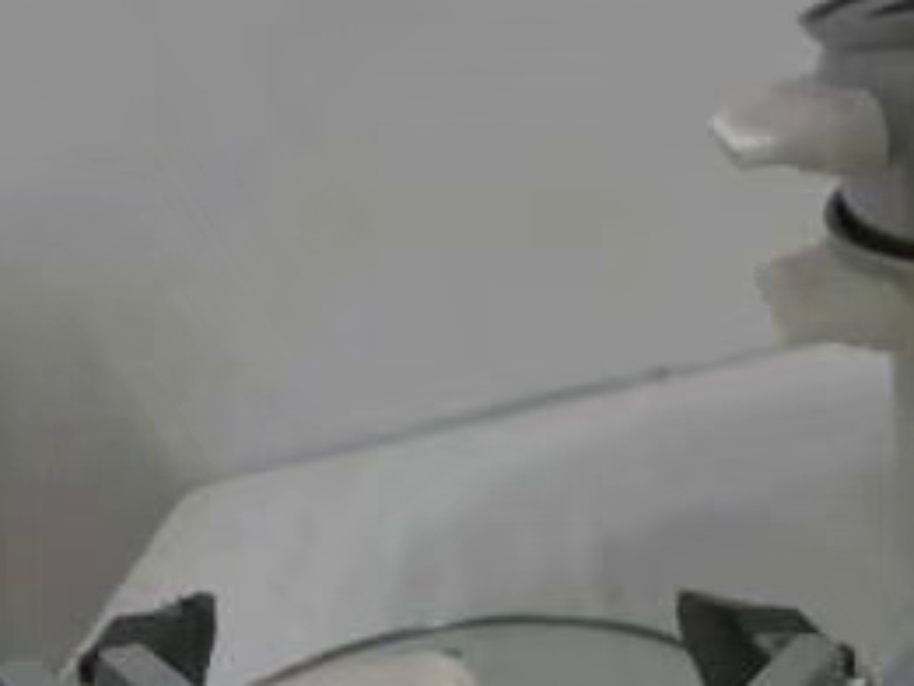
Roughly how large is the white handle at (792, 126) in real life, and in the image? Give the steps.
Real size ≈ 5.7 cm
Edge pixels: (712, 126), (884, 126)
Size in the image = 884 - 712 = 172 px
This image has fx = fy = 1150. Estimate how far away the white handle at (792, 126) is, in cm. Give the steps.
Distance = focal length · real size / size in the image = 1150 · 5.7 / 172 = 38.1 cm
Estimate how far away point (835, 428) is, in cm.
59.9
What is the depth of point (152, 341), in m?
0.777
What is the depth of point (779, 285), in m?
0.413
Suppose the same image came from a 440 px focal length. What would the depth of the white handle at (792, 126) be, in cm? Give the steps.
Distance = focal length · real size / size in the image = 440 · 5.7 / 172 = 14.6 cm
